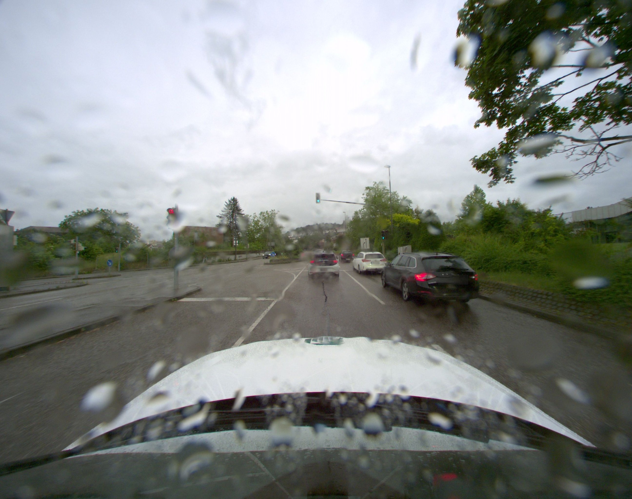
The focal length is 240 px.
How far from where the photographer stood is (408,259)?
7.32 meters

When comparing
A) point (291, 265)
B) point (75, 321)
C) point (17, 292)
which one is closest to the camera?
point (75, 321)

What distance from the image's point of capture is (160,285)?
12.0 m

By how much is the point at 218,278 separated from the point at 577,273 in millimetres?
15191

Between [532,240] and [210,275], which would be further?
[210,275]

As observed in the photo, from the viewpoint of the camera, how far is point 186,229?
6757cm

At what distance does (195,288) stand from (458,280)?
9343 millimetres

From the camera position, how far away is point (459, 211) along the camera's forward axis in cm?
4070

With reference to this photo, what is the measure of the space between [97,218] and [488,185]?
81314mm

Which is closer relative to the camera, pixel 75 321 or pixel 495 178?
pixel 75 321

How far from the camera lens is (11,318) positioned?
19.3 feet

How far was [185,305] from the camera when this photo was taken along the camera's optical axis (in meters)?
7.08

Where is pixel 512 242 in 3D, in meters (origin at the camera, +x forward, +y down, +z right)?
(13.22, -0.30, 10.75)

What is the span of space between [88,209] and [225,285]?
71565mm

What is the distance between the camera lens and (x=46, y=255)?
25852 millimetres

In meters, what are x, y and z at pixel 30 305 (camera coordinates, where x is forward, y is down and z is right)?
(7.65, 1.85, -9.38)

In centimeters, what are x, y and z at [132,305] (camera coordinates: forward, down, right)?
(660, 159, -526)

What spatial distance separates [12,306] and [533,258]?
18.2 meters

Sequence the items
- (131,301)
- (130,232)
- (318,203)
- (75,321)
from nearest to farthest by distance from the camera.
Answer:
(75,321)
(131,301)
(318,203)
(130,232)

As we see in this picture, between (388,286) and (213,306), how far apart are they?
644 cm

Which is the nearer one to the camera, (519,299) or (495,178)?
(519,299)

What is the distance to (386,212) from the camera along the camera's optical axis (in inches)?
1842

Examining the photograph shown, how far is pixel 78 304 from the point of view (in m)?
7.70
